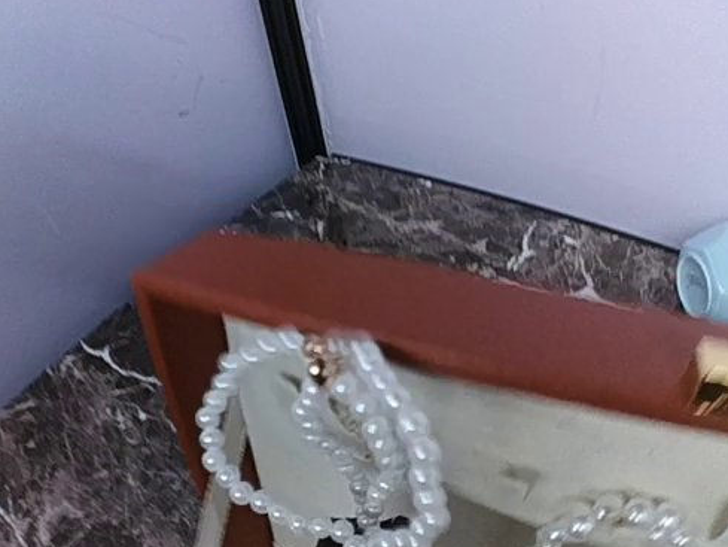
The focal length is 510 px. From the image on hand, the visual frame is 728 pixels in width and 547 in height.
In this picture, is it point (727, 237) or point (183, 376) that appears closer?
point (183, 376)

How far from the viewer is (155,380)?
1.213 feet

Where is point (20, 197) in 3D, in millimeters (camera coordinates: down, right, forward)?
(-68, -305, 379)

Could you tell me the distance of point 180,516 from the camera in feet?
0.915

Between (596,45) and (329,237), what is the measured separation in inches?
11.53

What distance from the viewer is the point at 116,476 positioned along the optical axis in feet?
1.002

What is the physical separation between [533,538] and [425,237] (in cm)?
37.0

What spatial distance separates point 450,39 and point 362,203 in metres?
0.185

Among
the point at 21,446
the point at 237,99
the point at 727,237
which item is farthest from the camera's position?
the point at 237,99

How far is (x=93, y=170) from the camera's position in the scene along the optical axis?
0.434 meters

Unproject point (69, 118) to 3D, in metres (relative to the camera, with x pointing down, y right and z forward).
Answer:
(-0.141, -0.268, 0.397)

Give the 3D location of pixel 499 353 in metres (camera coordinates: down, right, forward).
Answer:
(0.011, 0.019, 0.070)

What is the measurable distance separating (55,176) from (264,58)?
0.280 m

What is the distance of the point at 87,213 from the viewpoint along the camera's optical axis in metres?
0.443

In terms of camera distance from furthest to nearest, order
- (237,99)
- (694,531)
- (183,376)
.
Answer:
(237,99) > (183,376) > (694,531)

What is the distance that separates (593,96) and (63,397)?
1.683ft

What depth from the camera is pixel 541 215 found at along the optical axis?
1.499ft

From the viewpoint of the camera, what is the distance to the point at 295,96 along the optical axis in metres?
0.594

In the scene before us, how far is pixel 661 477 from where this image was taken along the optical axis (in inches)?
3.06

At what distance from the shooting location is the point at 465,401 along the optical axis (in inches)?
3.54

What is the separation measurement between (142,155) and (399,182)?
0.884 ft

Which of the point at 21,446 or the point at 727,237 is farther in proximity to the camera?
the point at 21,446

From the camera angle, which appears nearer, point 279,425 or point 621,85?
point 279,425
